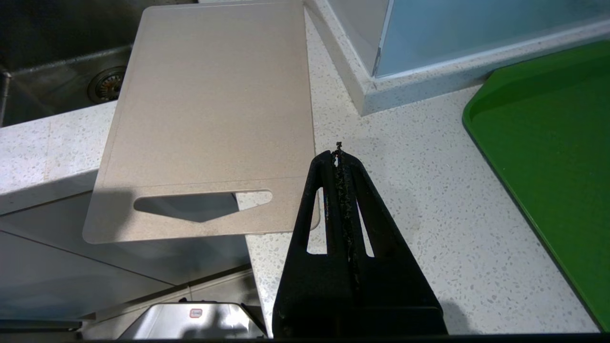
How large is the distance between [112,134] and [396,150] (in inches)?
13.68

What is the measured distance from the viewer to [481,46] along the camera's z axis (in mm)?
358

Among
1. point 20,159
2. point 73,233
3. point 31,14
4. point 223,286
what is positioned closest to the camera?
point 20,159

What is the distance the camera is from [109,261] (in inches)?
24.80

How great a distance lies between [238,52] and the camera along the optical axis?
43.7 centimetres

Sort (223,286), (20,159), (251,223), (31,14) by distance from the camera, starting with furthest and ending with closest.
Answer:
(223,286) → (31,14) → (20,159) → (251,223)

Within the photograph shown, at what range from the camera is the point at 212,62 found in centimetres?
43.0

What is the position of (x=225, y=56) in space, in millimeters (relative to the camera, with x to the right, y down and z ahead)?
(-113, -164, 434)

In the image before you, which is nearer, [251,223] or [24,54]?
[251,223]

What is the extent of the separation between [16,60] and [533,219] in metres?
1.043

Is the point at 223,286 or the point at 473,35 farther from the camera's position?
the point at 223,286

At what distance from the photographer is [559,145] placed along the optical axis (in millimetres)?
354

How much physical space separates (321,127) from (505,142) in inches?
8.55

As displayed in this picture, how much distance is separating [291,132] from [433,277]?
0.715 ft

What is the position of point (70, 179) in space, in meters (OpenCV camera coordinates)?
(-0.282, 0.009, 0.366)

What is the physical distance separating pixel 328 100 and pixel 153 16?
1.050ft

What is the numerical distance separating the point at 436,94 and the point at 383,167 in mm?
129

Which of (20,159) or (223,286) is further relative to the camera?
(223,286)

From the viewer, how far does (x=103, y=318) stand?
3.633ft

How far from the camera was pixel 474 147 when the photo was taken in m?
0.358

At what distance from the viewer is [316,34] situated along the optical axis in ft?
1.467

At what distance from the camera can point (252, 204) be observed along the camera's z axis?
33.1cm

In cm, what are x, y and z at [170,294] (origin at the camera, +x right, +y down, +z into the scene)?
(-46.6, 42.3, 105.8)
